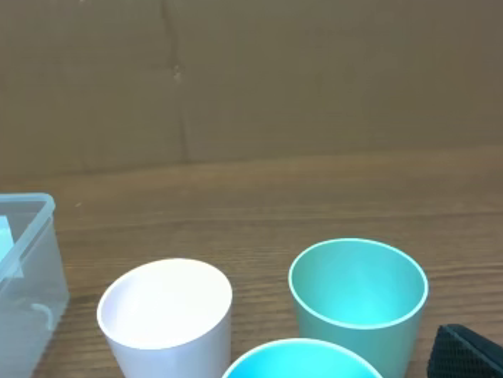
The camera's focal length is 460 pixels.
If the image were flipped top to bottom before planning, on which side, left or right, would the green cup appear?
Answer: right
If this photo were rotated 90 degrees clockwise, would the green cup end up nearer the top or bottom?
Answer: bottom
